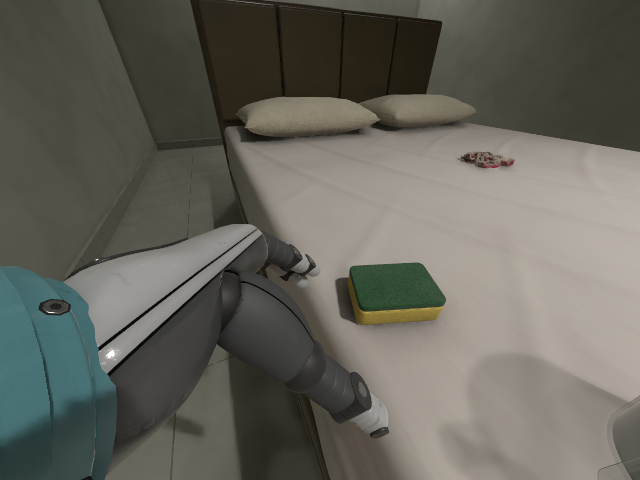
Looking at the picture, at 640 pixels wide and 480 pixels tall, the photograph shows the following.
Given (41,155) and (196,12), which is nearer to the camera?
(41,155)

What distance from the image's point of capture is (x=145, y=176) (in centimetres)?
189.0

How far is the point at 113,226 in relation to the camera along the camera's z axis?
3.976ft

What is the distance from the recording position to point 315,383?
0.093m

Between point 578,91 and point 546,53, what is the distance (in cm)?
43.5

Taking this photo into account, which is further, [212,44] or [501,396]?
[212,44]

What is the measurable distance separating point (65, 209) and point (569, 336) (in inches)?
57.82

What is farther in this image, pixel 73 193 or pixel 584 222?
pixel 73 193

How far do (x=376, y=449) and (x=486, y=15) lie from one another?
3520 millimetres

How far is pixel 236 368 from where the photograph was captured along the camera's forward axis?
648 mm

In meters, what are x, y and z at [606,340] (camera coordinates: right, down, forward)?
(0.302, 0.106, 0.239)

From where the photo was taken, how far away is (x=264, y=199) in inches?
20.53

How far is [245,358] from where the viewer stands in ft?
0.269

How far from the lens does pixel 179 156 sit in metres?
2.373

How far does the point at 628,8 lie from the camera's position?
1.514 meters

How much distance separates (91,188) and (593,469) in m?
1.688

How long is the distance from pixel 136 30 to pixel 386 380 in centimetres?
320.7

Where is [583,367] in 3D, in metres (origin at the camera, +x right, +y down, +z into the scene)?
(0.251, 0.122, 0.216)

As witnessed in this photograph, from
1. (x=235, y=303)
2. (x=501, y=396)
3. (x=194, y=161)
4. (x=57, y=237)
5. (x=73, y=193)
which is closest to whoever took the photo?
(x=235, y=303)

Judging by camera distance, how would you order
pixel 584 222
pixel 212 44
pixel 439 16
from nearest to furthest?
pixel 584 222
pixel 212 44
pixel 439 16

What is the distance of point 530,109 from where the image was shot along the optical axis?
82.25 inches

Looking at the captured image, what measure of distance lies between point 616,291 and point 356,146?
2.614ft

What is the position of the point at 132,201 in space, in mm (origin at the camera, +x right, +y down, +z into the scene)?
(-1250, -257, 1510)
